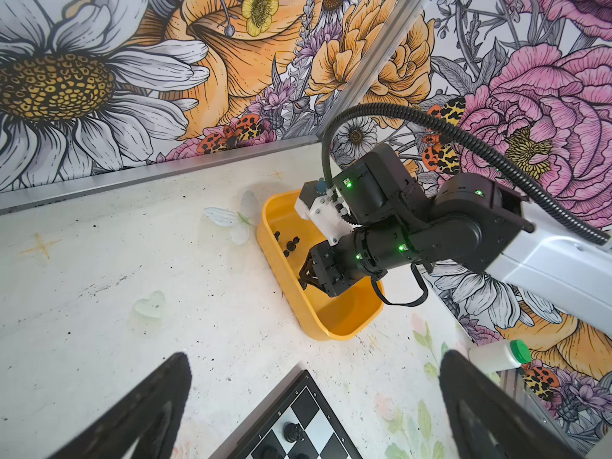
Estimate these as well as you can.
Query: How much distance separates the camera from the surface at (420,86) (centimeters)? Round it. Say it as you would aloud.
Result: fifty-seven centimetres
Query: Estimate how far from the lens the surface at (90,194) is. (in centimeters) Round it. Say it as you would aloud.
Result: thirty-eight centimetres
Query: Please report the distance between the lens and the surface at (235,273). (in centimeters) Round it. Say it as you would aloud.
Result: forty-one centimetres
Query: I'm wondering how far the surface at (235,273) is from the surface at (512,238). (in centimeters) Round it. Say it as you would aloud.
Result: thirty-five centimetres
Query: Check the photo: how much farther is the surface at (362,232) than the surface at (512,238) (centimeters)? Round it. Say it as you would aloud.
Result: eleven centimetres
